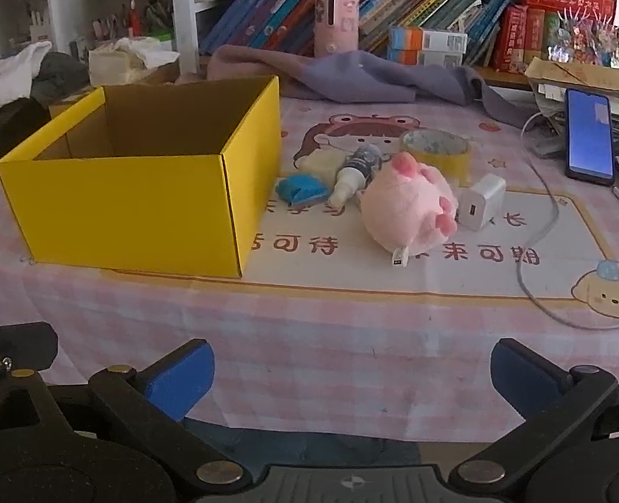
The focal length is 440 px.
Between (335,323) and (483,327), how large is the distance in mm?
116

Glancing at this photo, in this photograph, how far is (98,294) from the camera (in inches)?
14.71

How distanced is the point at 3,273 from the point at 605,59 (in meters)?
1.044

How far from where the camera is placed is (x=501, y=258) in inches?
15.35

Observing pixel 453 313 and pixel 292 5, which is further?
pixel 292 5

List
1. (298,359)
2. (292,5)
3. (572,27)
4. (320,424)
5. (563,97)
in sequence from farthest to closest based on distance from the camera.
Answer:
(292,5) > (572,27) > (563,97) > (320,424) > (298,359)

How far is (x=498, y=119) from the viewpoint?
2.195 ft

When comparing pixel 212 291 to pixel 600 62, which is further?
pixel 600 62

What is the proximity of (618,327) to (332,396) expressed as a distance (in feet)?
0.864

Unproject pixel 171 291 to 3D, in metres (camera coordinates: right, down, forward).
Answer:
(-0.119, 0.035, 0.368)

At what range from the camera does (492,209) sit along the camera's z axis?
1.389 feet

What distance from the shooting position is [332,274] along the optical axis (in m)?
0.382

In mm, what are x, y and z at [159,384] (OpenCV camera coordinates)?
(-33, 29, 91)

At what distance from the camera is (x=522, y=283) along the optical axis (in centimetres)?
36.1

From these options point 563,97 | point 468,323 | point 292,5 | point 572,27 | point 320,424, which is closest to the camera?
point 468,323

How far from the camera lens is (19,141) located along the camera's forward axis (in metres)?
0.761

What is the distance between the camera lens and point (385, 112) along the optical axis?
0.683 meters

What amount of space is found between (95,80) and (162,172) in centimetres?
53.2

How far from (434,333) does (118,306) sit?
27.1cm

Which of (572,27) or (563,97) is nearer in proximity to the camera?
(563,97)

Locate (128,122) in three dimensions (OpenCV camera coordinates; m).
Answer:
(-0.234, -0.162, 0.522)

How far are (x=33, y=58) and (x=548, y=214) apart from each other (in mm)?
1005

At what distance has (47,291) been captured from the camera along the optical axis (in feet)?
1.270
